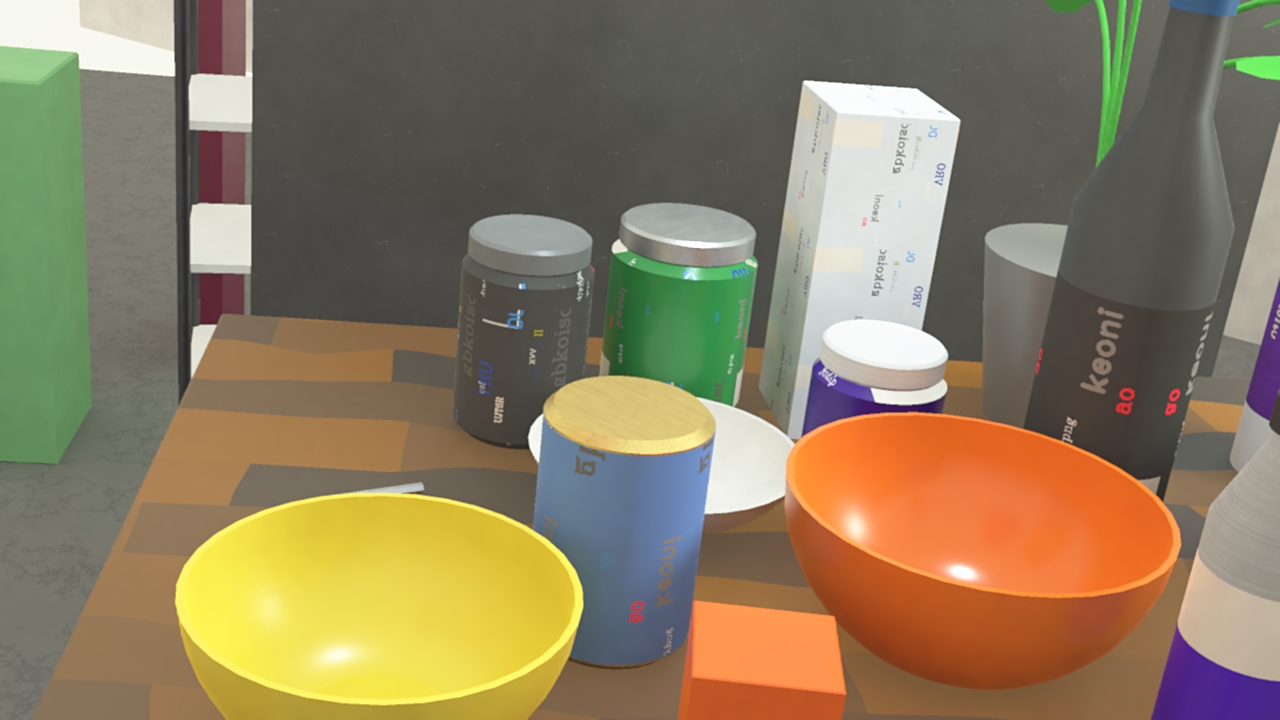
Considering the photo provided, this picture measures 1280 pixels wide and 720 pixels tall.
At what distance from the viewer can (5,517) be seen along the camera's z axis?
2.299 meters

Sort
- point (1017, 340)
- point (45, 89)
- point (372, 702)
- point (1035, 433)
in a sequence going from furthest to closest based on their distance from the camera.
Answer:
point (45, 89) > point (1017, 340) > point (1035, 433) > point (372, 702)

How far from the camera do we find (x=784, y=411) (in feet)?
2.960

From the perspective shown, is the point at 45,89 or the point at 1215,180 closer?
the point at 1215,180

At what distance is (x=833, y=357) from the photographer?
783 mm

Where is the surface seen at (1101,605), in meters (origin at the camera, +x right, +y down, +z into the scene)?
(0.185, 0.099, 0.608)

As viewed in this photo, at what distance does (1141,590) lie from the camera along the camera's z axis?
61.8 cm

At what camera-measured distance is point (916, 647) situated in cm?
62.8

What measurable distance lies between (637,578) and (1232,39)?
2.606 feet

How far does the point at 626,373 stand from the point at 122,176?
339.7 centimetres

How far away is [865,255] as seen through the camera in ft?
2.810

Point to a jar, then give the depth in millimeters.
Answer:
[680,299], 846 millimeters

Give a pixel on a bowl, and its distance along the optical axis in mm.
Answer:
(975, 534), 756 mm

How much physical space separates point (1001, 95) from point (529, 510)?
0.598 metres

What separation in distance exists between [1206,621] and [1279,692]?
0.036 meters

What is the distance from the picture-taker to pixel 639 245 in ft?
2.786

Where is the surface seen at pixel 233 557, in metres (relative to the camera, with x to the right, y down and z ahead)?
(-0.163, 0.079, 0.607)

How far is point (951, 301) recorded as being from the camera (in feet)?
4.092
